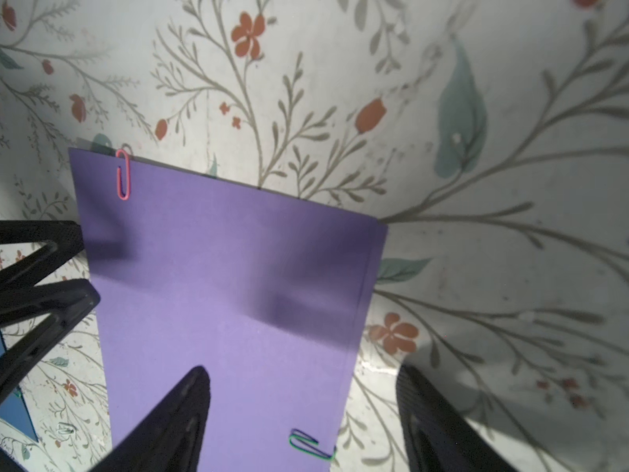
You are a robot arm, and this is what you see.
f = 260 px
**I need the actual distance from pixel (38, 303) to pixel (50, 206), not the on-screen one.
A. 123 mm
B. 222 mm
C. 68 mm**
C.

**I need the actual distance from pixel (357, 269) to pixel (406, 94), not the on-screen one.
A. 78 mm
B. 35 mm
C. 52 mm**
C.

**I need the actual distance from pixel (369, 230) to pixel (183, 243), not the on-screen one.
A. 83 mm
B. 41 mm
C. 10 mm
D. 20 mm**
A.

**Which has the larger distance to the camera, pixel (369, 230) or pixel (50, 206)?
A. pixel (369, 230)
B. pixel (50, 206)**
B.

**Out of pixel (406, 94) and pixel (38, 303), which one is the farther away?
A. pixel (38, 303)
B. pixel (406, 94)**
A.

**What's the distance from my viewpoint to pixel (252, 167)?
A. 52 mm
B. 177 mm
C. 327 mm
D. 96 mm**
D.

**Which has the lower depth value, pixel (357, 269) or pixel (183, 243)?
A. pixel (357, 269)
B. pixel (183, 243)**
A.

